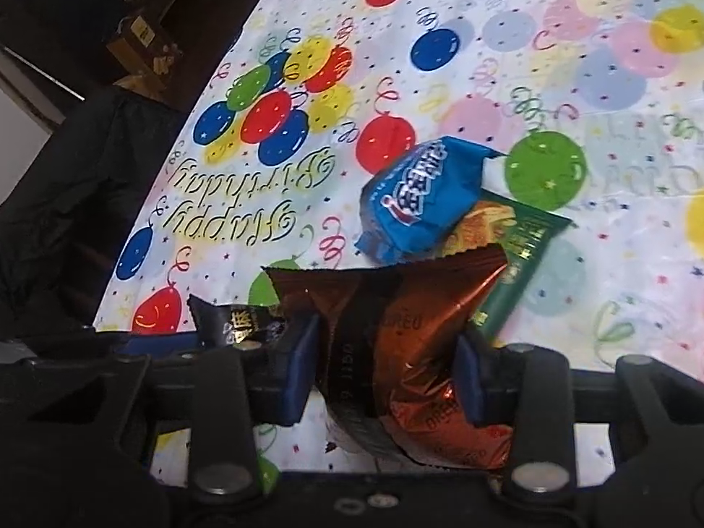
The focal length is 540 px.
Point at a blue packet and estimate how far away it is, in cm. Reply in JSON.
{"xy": [418, 199], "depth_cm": 25.6}
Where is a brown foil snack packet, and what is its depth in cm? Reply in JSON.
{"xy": [397, 320], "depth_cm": 13.1}
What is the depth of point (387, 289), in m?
0.137
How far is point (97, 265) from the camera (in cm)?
54.6
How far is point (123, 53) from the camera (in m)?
2.034
